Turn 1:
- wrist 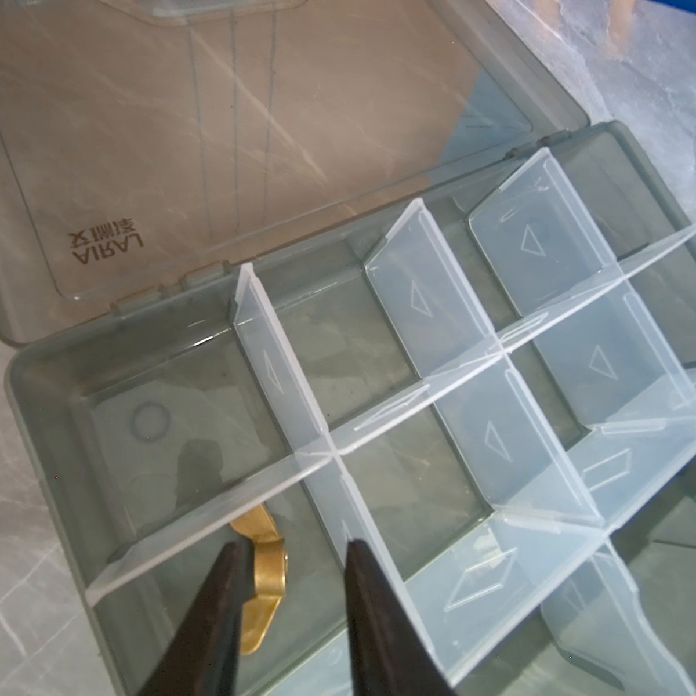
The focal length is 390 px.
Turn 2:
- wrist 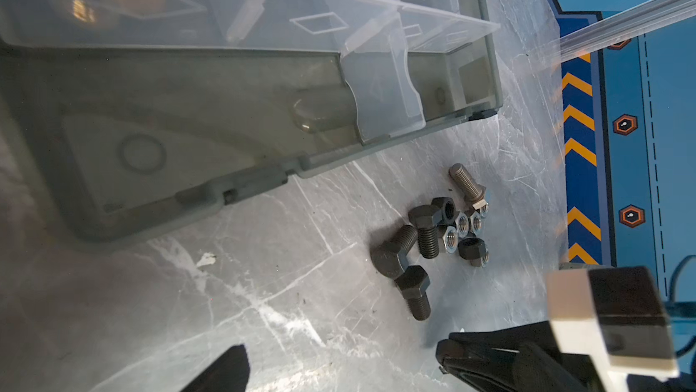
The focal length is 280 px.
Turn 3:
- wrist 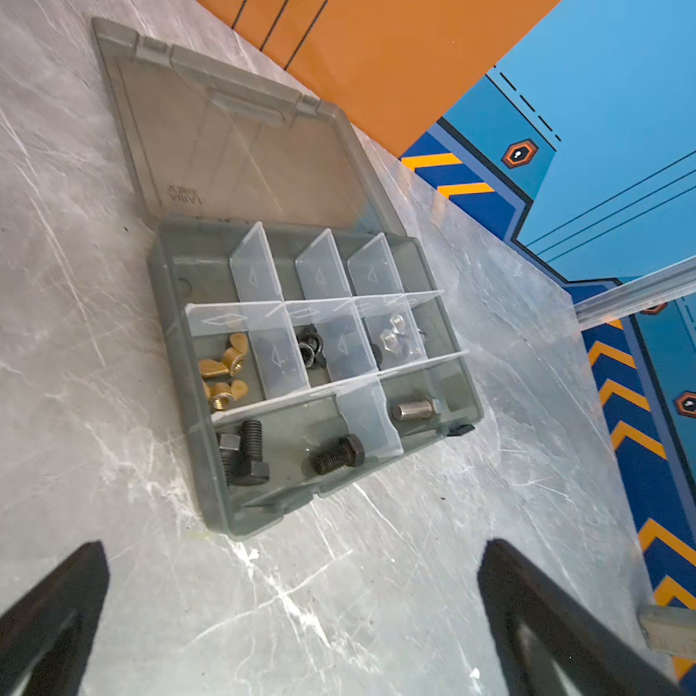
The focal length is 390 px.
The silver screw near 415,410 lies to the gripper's right.
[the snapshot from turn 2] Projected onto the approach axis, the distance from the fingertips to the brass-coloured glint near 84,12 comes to 4 cm.
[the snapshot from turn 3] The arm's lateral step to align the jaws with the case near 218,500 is 4 cm to the left.
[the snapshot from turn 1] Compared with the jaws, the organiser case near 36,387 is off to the left.
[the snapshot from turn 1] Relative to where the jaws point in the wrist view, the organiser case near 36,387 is 2 cm up.
